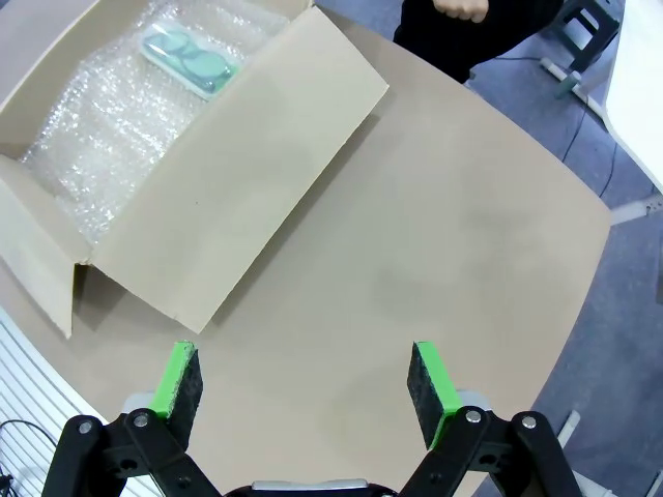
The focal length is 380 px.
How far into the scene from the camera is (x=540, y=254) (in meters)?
0.42

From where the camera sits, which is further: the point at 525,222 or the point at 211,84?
the point at 525,222

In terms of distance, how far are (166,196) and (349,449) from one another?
320mm

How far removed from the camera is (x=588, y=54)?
1.36 metres

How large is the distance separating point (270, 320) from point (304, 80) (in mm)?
250

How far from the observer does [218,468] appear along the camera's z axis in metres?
0.36

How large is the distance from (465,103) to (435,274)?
0.23m

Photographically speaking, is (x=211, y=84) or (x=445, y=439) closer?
(x=445, y=439)

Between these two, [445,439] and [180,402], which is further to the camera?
[180,402]

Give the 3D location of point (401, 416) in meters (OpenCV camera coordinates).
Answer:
(0.076, 0.177, 0.380)

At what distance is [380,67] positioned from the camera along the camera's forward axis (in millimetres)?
437

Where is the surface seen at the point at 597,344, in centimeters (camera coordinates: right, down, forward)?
(116.8, 39.2, 132.7)

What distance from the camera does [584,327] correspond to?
4.371 ft

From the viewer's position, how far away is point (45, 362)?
15.32 inches

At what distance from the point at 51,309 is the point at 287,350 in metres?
0.27

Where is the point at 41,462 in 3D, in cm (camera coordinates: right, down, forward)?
(-53.4, 38.1, 45.8)

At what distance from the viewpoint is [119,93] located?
0.40 m

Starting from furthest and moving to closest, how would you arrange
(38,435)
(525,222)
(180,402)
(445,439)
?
(38,435) > (525,222) > (180,402) > (445,439)

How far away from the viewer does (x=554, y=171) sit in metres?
0.44

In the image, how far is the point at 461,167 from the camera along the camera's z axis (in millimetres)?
425

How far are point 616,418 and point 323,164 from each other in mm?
1863

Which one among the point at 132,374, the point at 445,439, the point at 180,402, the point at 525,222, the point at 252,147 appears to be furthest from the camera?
the point at 525,222

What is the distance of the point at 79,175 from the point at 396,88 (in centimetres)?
41.2
